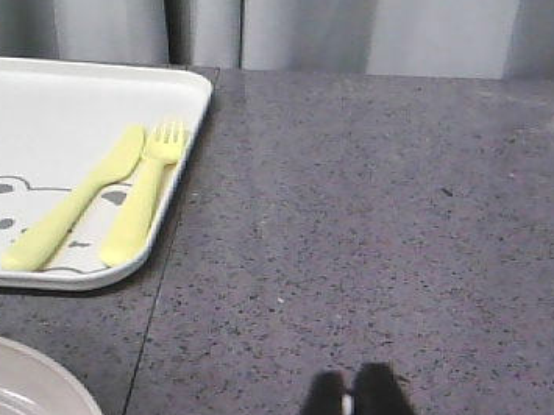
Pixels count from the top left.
In the depth comparison of the spot at (x=156, y=105) and the spot at (x=448, y=325), the closer one is the spot at (x=448, y=325).
Between the spot at (x=275, y=262) and the spot at (x=309, y=89), the lens is nearest to the spot at (x=275, y=262).
The range from the camera to the spot at (x=298, y=364) is 36 cm.
The estimated depth of the spot at (x=216, y=315) from the camera is 39 cm.
